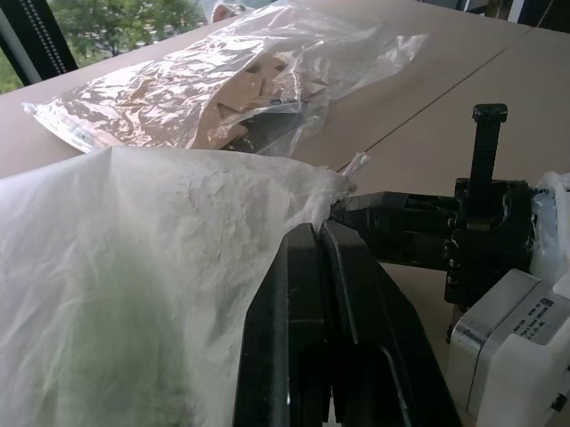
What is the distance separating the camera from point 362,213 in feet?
0.429

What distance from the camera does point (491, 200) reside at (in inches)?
5.25

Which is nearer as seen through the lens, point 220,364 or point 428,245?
point 220,364

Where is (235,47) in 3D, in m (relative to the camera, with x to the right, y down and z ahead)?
(-0.058, -0.182, 0.384)

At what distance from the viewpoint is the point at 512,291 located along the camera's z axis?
0.110 metres

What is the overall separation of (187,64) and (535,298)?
365 mm

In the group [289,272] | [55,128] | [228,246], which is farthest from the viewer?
[55,128]

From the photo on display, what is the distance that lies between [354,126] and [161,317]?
25.1 centimetres

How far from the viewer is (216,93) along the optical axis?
30.6 centimetres

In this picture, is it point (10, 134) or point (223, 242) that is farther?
point (10, 134)

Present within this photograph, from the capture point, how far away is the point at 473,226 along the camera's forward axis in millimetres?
132

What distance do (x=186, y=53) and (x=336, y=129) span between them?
0.203 m

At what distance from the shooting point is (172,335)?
9.5 cm

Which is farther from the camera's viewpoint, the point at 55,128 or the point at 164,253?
the point at 55,128

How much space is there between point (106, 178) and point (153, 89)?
22.7 cm

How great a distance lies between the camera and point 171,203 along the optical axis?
124mm

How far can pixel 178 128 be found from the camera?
0.933 ft

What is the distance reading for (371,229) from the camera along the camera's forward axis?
0.443 feet

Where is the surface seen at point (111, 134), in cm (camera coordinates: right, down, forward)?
(-15.0, -6.8, 29.7)

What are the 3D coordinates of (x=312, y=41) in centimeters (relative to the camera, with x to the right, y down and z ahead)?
(2.6, -18.7, 37.9)

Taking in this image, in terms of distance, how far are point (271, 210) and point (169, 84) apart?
0.282m

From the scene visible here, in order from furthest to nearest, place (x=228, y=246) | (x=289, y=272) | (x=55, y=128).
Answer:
(x=55, y=128) > (x=228, y=246) > (x=289, y=272)

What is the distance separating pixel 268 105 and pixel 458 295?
0.727 feet
